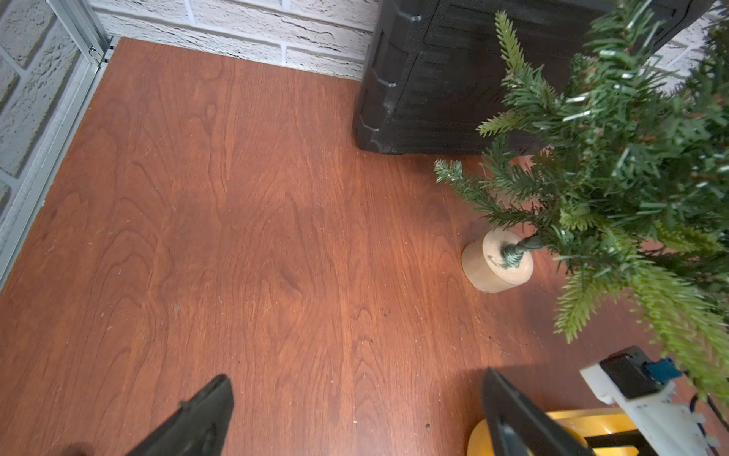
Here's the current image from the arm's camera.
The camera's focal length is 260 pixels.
- Which way should the end effector shift to line up with the black case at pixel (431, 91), left or right?
A) left
B) right
- B
- Determine if the end effector, advanced 10 cm along its pointing direction, would still be short of the black case.
A) Yes
B) No
- A
